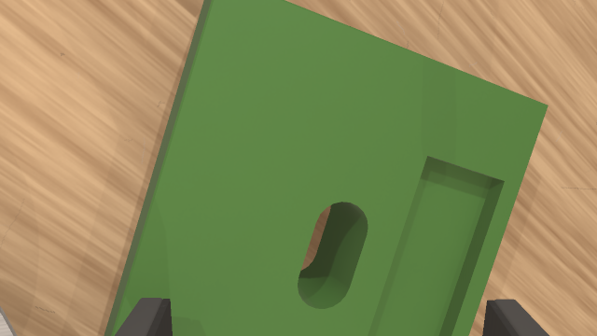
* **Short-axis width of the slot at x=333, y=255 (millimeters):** 16
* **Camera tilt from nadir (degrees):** 18
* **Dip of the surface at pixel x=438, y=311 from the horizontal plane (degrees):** 0
